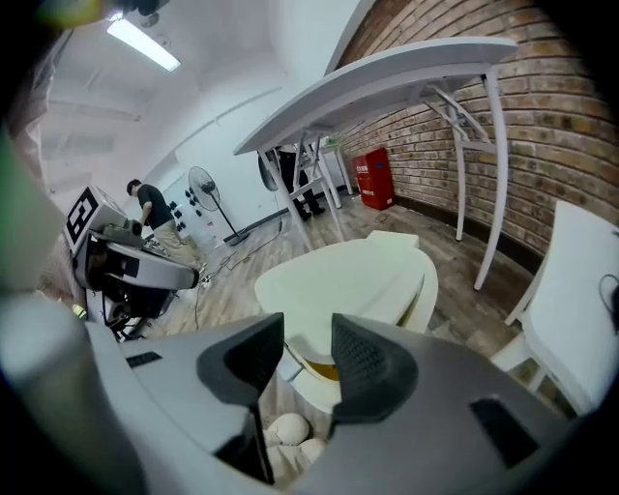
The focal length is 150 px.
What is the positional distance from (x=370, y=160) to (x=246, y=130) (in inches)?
87.01

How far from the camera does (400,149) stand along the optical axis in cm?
86.3

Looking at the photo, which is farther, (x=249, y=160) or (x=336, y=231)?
(x=249, y=160)

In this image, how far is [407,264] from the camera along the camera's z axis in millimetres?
197

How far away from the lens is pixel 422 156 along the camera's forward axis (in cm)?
71.5

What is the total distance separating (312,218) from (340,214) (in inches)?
14.91

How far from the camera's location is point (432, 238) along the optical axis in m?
0.715

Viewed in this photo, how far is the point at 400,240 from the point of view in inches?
10.31

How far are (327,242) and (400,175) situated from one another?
2.736 ft

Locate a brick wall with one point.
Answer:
[551, 107]

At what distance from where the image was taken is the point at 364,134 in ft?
3.904

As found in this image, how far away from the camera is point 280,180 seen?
21.41 inches

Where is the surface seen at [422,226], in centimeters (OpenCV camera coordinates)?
(75.0, -12.2, 84.1)

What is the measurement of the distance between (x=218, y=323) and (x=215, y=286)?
600mm

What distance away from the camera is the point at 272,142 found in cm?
44.1

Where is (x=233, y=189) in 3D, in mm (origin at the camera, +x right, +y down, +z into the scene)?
(-1416, -1012, 2353)

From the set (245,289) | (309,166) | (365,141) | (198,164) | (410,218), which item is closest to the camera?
(309,166)

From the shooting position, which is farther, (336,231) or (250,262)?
(250,262)
